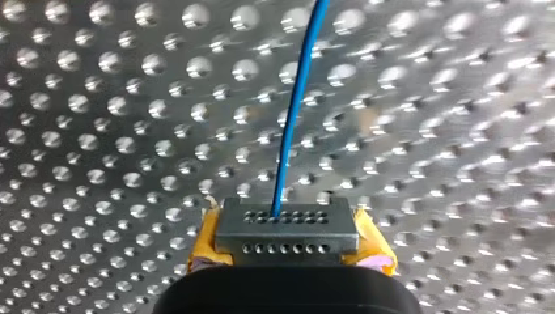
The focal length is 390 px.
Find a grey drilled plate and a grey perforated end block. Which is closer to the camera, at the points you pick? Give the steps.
Grey drilled plate: at (145, 85), depth ~ 17.5 cm
Grey perforated end block: at (303, 238), depth ~ 11.0 cm
Comparison: 11.0 < 17.5
Closer: grey perforated end block
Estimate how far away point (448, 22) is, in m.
0.14
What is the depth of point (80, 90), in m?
0.18
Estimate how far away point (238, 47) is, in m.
0.16
